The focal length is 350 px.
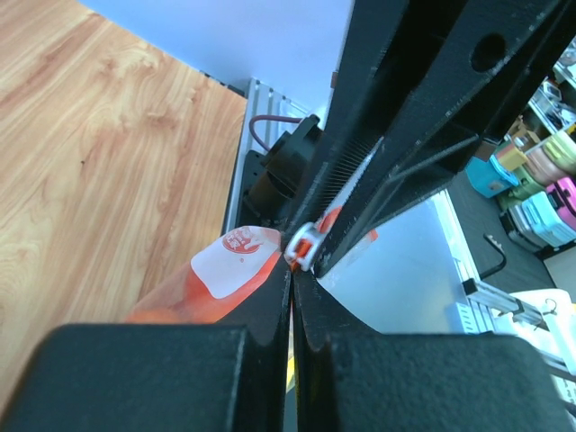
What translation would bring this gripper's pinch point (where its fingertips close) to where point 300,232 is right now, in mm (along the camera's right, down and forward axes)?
(3, -16, -30)

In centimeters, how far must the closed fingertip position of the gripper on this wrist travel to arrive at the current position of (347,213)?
4.7

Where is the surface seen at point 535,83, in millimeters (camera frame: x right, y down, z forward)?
(84, -47, 121)

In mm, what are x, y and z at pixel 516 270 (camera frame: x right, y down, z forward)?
(1943, 453, 3044)

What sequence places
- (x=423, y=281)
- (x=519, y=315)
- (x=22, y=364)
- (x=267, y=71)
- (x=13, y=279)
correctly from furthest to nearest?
(x=519, y=315) → (x=267, y=71) → (x=423, y=281) → (x=13, y=279) → (x=22, y=364)

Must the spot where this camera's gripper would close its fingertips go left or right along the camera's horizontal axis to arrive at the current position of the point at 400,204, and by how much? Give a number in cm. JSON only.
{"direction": "right", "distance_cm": 4.4}

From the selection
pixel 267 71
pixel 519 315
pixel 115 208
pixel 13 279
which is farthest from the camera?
pixel 519 315

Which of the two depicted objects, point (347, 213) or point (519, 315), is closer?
point (347, 213)

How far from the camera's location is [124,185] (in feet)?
1.27

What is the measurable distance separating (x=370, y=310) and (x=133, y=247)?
325 millimetres

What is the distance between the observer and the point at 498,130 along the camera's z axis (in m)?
0.14

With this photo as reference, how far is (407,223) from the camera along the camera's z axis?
70.2 centimetres

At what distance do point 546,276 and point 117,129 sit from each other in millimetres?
4063

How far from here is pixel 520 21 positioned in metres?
0.09

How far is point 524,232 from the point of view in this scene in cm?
336.1

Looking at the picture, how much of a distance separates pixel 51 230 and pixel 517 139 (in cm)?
456.5

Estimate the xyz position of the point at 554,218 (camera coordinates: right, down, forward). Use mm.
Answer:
(2385, -4, 3175)

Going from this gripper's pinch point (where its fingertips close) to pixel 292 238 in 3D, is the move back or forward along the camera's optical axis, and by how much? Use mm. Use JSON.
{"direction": "back", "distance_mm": 30}

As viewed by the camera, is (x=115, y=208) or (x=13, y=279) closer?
(x=13, y=279)

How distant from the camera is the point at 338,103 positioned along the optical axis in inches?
4.33

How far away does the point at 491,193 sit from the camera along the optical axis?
12.007ft

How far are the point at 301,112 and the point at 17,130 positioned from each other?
1.603ft

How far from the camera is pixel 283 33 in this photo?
0.61m

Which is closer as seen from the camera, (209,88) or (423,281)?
(209,88)

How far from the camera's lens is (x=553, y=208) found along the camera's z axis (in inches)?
127.50

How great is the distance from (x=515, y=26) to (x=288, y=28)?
59.3cm
